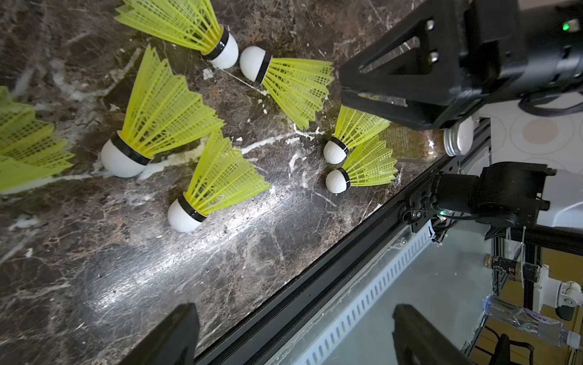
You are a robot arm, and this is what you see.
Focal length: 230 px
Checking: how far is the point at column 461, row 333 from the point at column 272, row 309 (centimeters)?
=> 62.5 cm
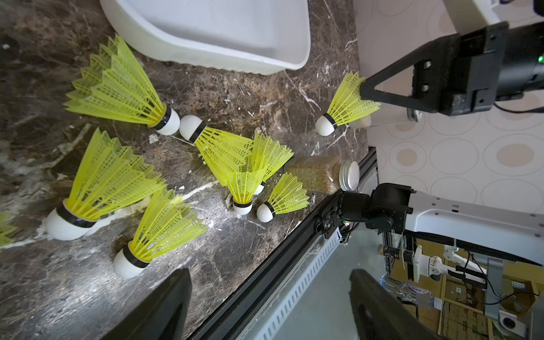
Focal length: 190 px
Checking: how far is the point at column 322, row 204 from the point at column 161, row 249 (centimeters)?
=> 35.0 cm
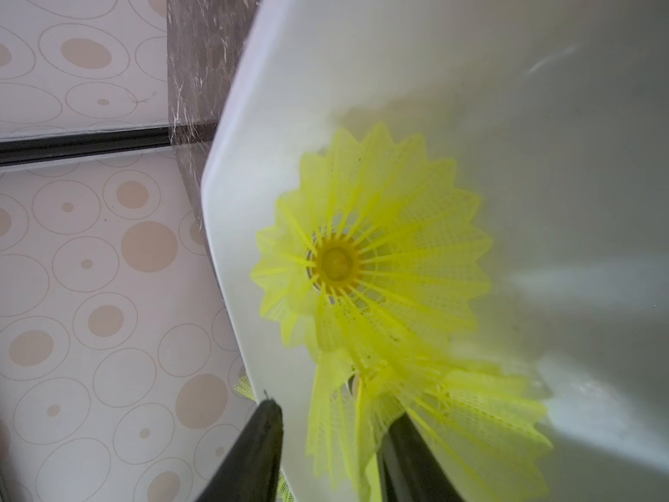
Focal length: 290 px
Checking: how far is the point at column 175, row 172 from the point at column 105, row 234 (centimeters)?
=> 19.0 cm
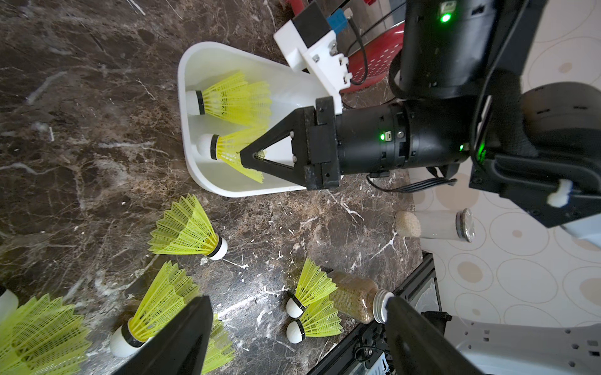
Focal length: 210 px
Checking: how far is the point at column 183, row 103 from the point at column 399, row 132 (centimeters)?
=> 20.1 cm
